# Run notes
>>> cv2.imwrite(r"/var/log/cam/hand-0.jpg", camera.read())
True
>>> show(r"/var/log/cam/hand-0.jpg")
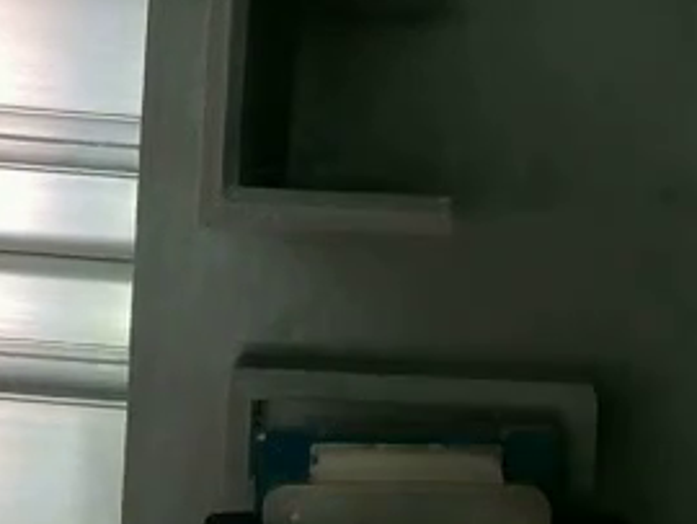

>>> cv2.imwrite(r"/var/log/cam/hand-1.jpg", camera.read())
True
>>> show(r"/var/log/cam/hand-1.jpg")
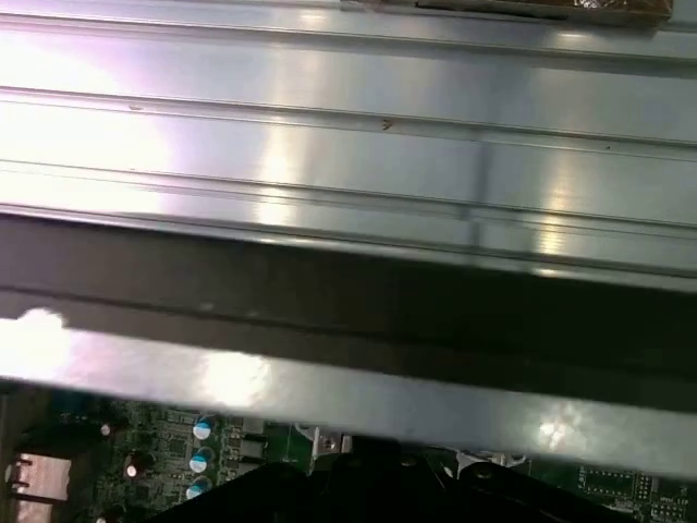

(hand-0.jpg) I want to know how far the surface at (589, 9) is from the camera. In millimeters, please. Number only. 168
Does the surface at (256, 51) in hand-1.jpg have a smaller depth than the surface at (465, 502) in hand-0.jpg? No
